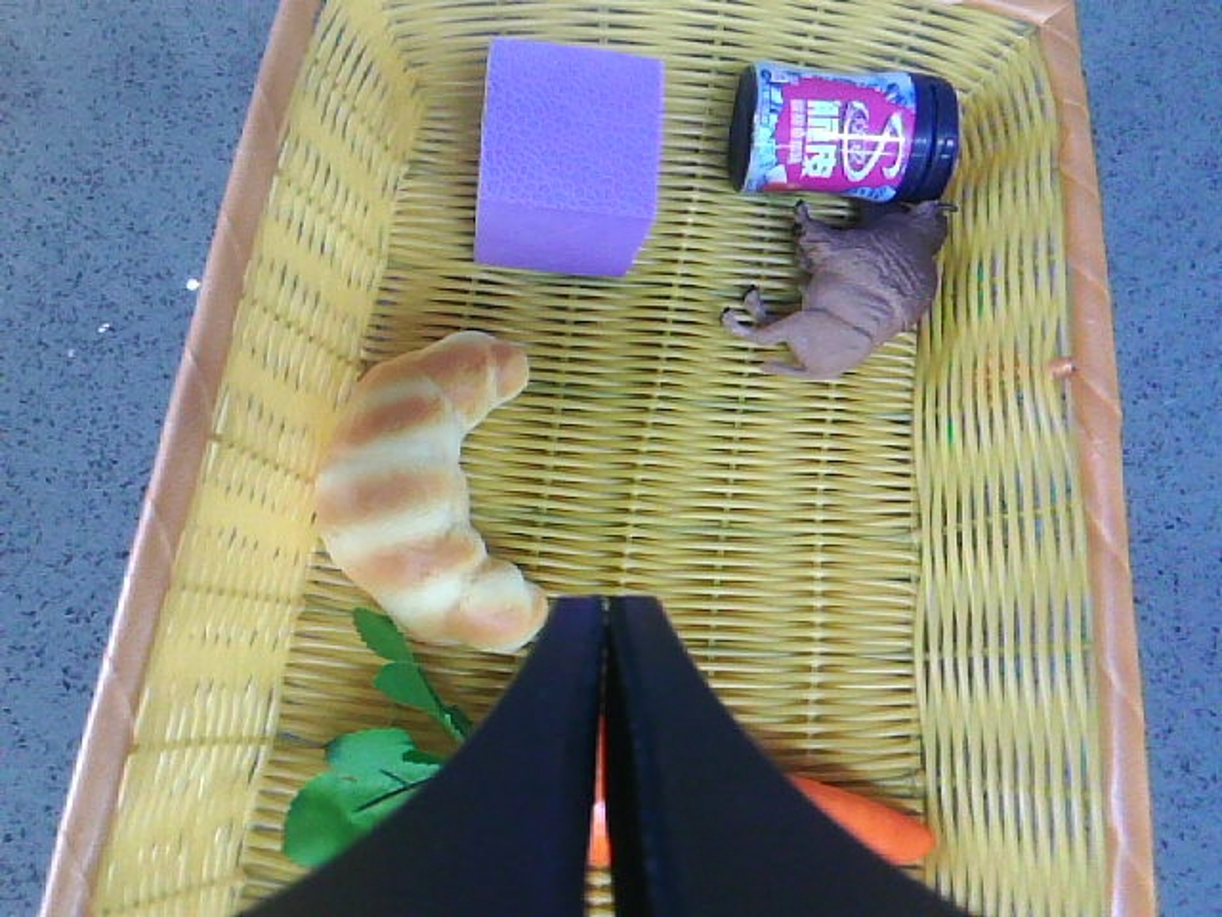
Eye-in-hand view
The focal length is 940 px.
The maximum extent of the small jar at (842,130) is roughly 8.5 centimetres.
The width across the small jar at (842,130) works out to 4.3 centimetres.
The camera sees the small jar at (842,130) at a depth of 34.9 centimetres.
Given the brown toy animal at (852,308) and the croissant at (422,491), the farther one from the lens is the brown toy animal.
